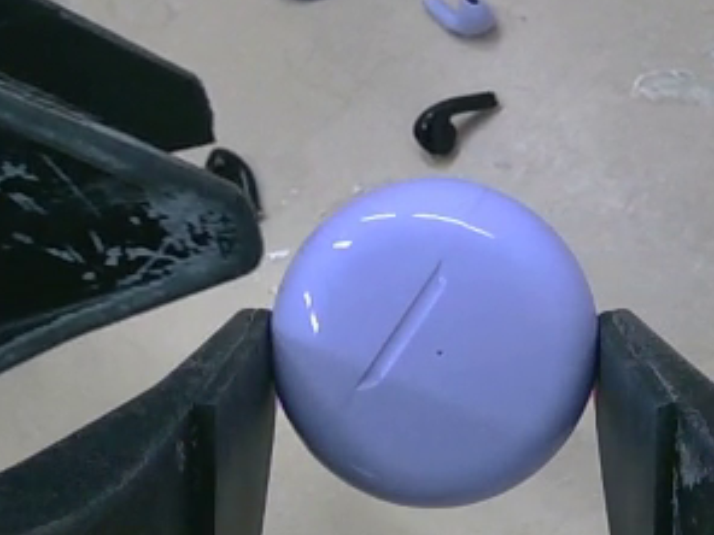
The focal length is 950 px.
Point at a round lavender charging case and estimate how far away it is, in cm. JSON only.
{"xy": [435, 338], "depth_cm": 13.3}
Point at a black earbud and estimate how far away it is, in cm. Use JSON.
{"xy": [442, 128], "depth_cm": 33.8}
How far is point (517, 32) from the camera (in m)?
0.356
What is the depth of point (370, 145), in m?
0.353
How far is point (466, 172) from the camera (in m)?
0.338
